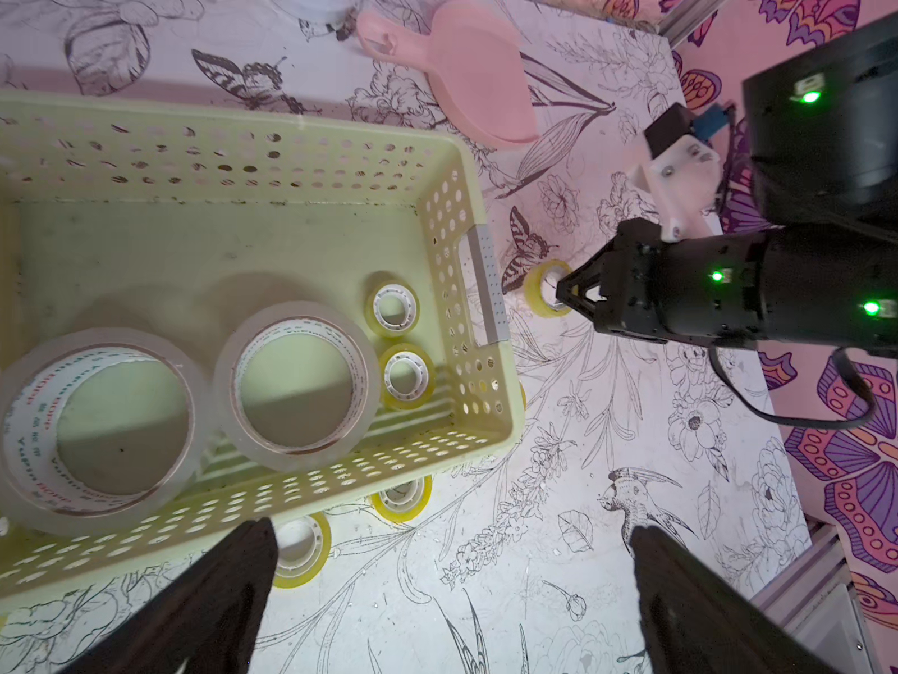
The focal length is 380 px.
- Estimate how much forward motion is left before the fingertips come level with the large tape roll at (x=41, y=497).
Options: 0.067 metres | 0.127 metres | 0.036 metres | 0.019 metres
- 0.067 metres
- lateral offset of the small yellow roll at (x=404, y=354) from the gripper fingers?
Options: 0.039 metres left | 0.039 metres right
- 0.039 metres left
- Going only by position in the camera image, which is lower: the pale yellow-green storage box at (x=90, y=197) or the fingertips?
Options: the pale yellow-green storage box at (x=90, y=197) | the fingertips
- the fingertips
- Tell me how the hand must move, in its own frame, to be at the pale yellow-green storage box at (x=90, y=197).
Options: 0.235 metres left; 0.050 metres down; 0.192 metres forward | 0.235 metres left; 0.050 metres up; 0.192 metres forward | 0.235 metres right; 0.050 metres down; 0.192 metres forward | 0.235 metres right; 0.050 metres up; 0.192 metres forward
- 0.235 metres left; 0.050 metres up; 0.192 metres forward
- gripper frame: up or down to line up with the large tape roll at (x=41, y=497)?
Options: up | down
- down
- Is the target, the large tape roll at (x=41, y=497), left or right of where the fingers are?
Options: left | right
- left
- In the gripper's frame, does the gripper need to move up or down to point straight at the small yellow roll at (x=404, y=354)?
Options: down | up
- down
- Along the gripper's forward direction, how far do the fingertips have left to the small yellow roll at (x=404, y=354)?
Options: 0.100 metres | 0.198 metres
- 0.198 metres
